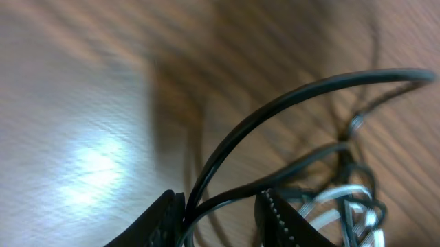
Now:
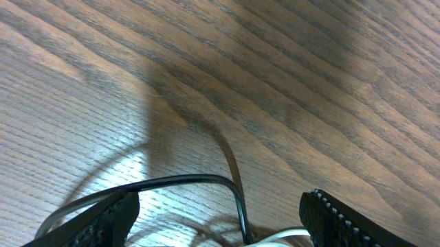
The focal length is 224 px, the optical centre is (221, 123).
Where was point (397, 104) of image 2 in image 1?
[391, 127]
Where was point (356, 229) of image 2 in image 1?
on the gripper
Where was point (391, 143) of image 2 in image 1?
[381, 160]
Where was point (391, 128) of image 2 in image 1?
[383, 147]
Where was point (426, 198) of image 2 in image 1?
[398, 209]
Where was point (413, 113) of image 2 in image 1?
[402, 136]
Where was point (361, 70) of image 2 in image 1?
[369, 94]
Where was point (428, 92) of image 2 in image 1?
[416, 120]
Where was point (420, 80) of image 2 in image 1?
[412, 109]
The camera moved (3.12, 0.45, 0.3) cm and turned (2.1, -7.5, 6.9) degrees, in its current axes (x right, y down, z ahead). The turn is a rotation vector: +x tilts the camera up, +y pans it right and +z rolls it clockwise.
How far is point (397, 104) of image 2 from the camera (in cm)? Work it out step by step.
Match in image 1: (391, 127)
Lens distortion: small
Corrected for the turn = (391, 127) rotated by (-2.1, 7.5, -6.9) degrees = (442, 111)
Disparity in x = 442 - 397 = 45 px
Pixels from centre = 442 - 221 = 221 px
Depth = (focal length · move right - pixels from centre · move ahead) / disparity = (224 · 3.12 - 221 · 0.3) / 45 = (698.88 - 66.3) / 45 = 632.58 / 45 = 14.1 cm
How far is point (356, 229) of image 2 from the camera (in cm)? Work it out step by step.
Match in image 1: it moves with the camera, so can't triangulate
Estimated depth ≈ 6.5 cm
